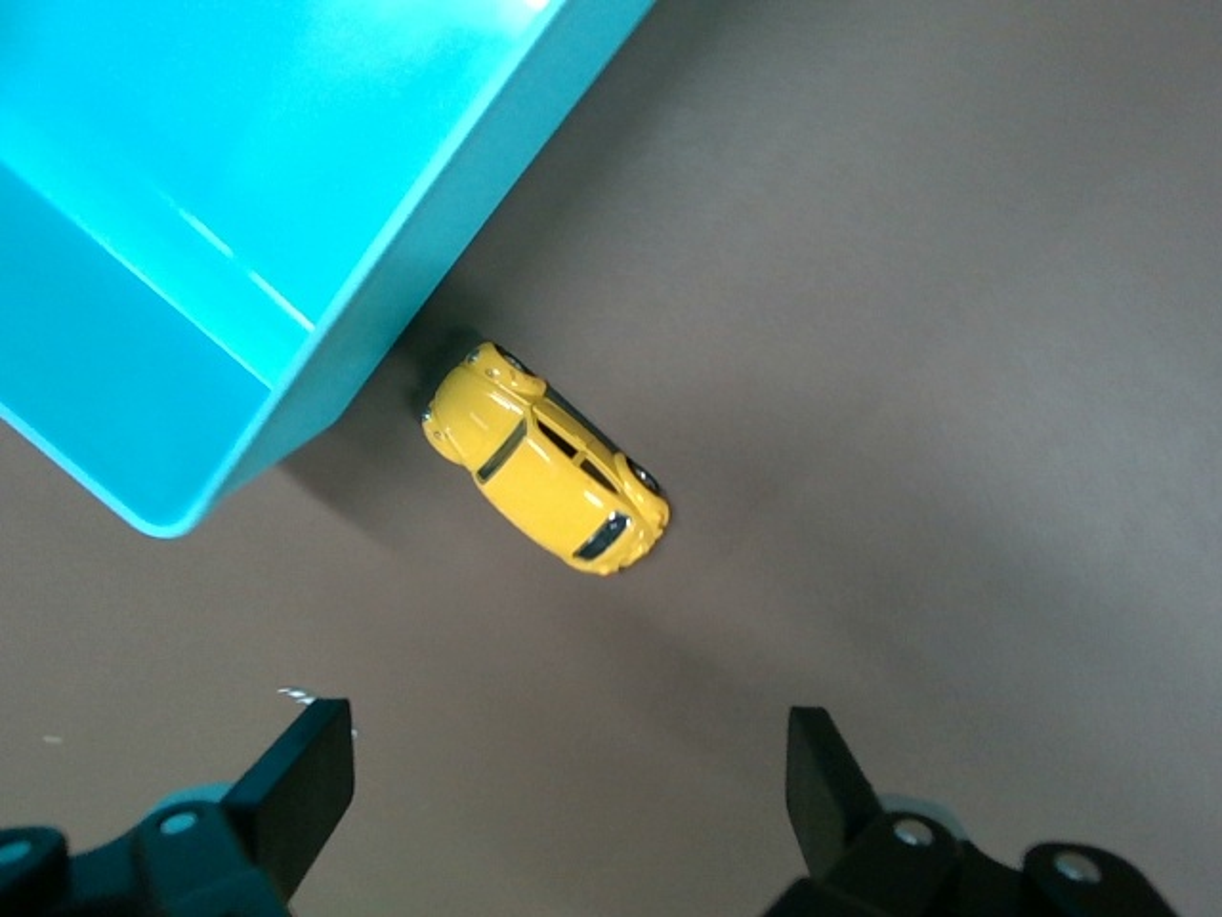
Question: If this photo were rotated 90 degrees clockwise, would the turquoise bin @ (243, 186) end up nearer the bottom or top?
Answer: Top

Question: Would a gripper starting at the right edge of the image have less or more risk of hitting the turquoise bin @ (243, 186) than one at the left edge?
Answer: Less

